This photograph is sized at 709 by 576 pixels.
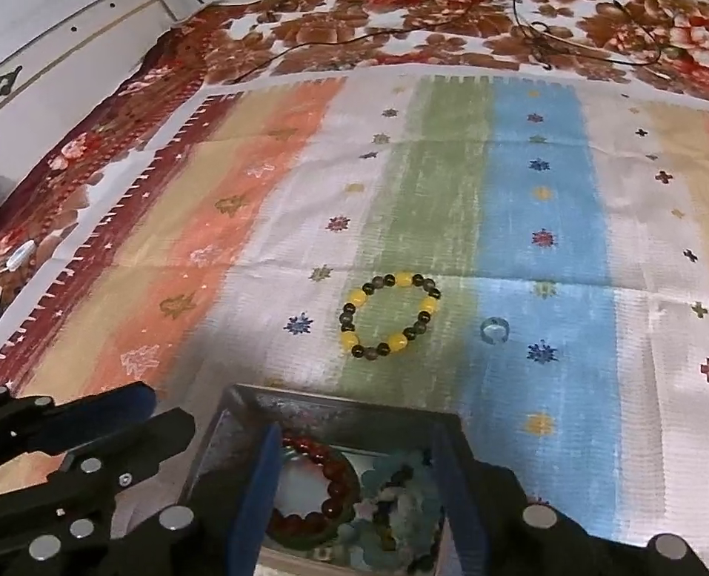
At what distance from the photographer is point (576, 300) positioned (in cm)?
33.0

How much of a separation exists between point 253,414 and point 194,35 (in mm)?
1018

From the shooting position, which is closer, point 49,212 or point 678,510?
point 678,510

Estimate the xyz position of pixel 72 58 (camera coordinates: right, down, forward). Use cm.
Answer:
(-67.1, -56.2, 83.7)

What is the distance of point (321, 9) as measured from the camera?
895mm

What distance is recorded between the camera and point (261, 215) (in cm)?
47.1

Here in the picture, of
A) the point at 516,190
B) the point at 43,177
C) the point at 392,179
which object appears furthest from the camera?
the point at 43,177

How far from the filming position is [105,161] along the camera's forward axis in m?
0.667

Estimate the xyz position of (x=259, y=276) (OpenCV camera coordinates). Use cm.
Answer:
(-8.7, -1.1, 41.2)

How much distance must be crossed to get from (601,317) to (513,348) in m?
0.079

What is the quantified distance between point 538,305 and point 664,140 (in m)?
0.339

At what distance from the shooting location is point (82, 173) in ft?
2.155

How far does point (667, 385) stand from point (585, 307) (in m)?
0.090

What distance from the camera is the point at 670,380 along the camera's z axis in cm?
26.7

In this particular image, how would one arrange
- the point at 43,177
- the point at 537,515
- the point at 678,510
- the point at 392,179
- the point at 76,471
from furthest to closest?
the point at 43,177 → the point at 392,179 → the point at 678,510 → the point at 76,471 → the point at 537,515

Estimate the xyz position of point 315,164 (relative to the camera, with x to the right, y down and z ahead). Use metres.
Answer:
(-0.046, -0.145, 0.519)

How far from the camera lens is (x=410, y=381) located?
0.317 metres

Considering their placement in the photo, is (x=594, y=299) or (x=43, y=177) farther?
(x=43, y=177)

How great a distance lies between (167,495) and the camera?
0.908 ft

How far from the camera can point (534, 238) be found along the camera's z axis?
1.249ft

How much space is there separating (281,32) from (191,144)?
40.5cm

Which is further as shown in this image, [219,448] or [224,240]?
[224,240]

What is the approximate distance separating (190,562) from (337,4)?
108.1 cm
